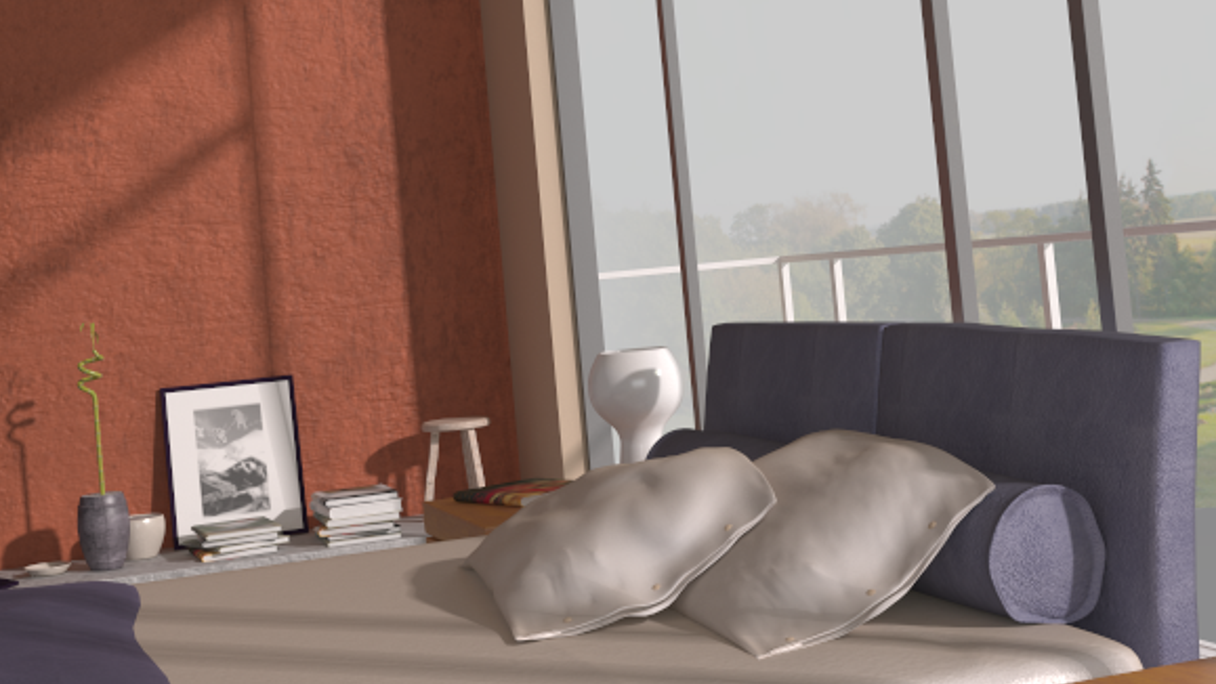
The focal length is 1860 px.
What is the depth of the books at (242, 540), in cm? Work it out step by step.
Endpoints: (201, 544), (282, 537)
True span ≈ 26.8 cm
Apparent span = √((282 − 201)² + (544 − 537)²) = 81 px
Depth = focal length × true span / apparent span = 1860 × 26.8 / 81 = 615.4 cm
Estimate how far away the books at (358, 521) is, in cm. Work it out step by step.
Endpoints: (326, 527), (400, 512)
True span ≈ 25.6 cm
Apparent span = √((400 − 326)² + (527 − 512)²) = 76 px
Depth = focal length × true span / apparent span = 1860 × 25.6 / 76 = 626.5 cm
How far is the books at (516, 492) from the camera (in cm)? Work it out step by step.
Endpoints: (454, 502), (567, 483)
True span ≈ 27.6 cm
Apparent span = √((567 − 454)² + (502 − 483)²) = 115 px
Depth = focal length × true span / apparent span = 1860 × 27.6 / 115 = 446.4 cm
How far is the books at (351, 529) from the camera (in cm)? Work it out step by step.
Endpoints: (315, 534), (398, 528)
True span ≈ 27.9 cm
Apparent span = √((398 − 315)² + (534 − 528)²) = 83 px
Depth = focal length × true span / apparent span = 1860 × 27.9 / 83 = 625.2 cm
